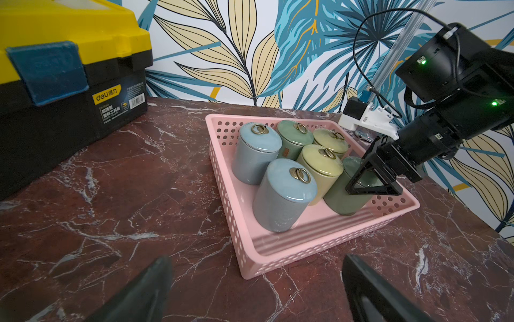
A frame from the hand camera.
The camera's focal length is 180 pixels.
how far away is the light blue tea canister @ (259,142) from the gripper's fingertips in x, y and z? use cm and camera axes x right, y down, z forward, measuring from the fingertips.
Answer:
(0.5, -7.8, 20.8)
